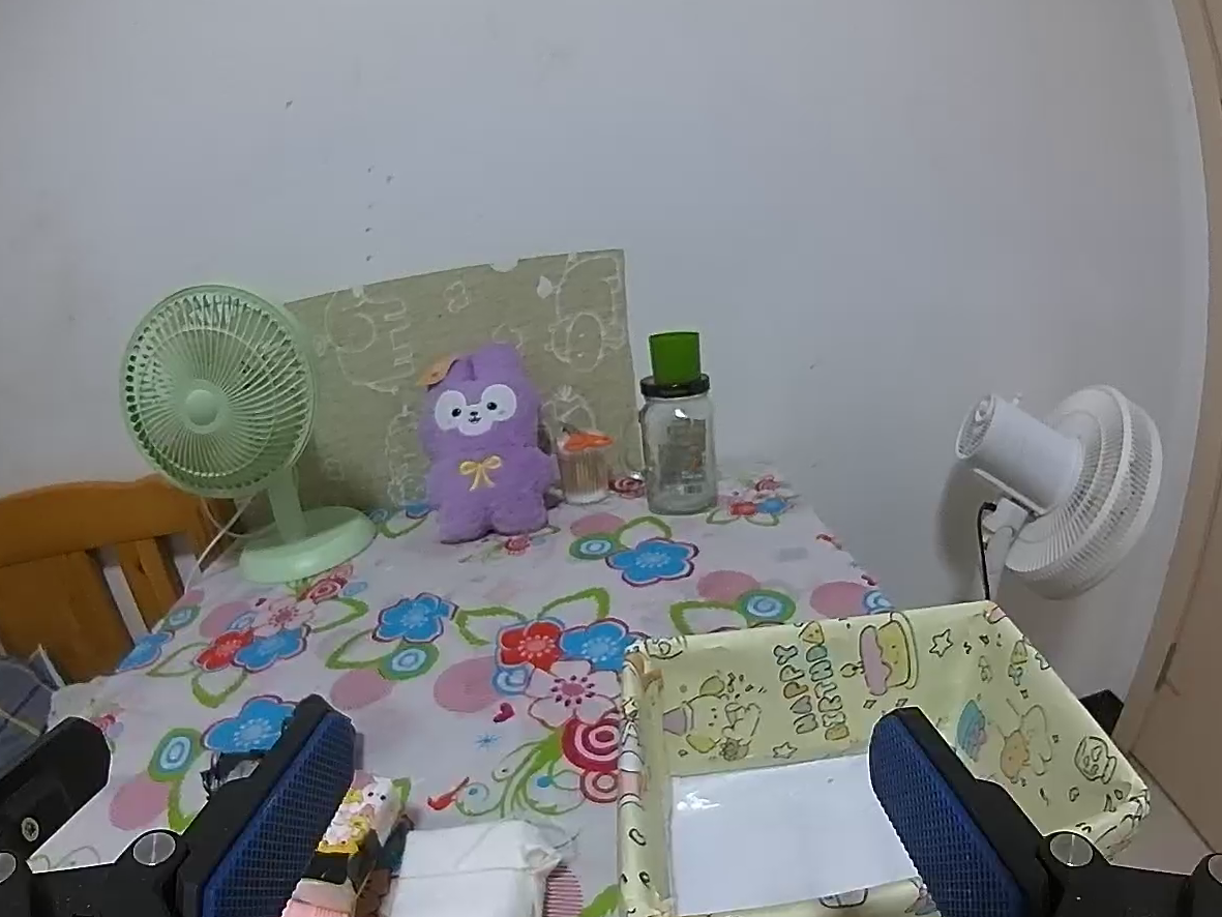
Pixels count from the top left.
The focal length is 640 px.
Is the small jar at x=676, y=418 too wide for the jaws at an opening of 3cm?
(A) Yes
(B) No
A
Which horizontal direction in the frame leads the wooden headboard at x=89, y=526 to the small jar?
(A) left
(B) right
B
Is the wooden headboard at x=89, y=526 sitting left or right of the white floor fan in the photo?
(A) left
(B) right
A
